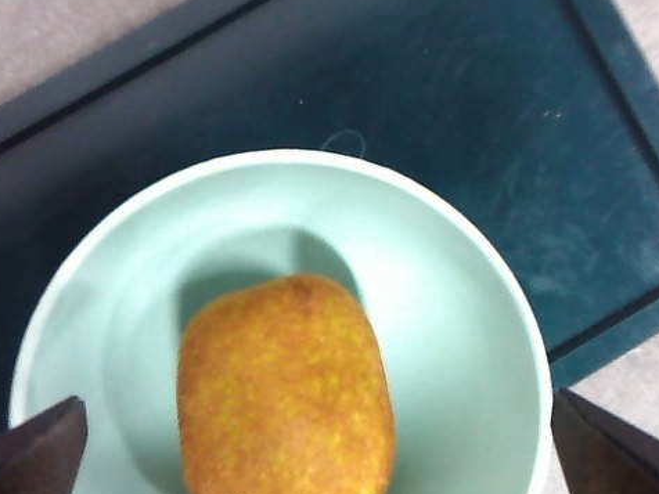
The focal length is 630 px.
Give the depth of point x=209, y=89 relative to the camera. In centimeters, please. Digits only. 20.2
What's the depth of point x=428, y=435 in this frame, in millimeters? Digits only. 187
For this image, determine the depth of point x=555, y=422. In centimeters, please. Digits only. 12.1
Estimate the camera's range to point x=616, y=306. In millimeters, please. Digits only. 210
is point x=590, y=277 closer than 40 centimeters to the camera Yes.
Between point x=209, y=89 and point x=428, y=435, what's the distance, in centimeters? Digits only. 12.8
